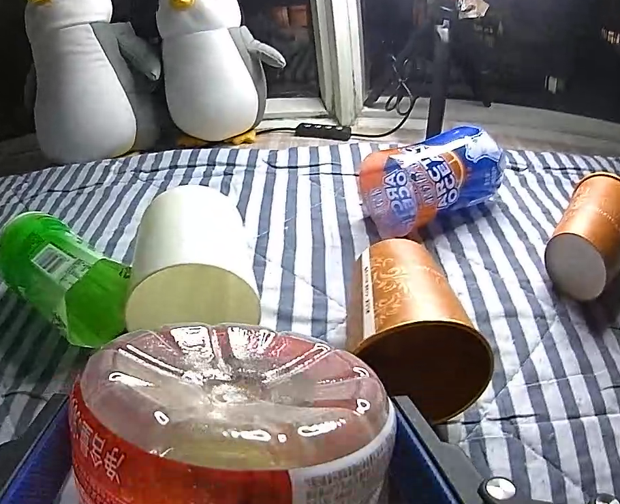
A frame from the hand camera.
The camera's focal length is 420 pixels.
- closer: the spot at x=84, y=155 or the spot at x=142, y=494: the spot at x=142, y=494
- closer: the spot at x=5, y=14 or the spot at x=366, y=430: the spot at x=366, y=430
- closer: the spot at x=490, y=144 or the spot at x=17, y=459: the spot at x=17, y=459
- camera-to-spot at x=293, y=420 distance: 8.1 centimetres
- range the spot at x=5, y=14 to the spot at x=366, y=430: 78.0 centimetres
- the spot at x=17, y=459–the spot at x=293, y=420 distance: 6.2 centimetres
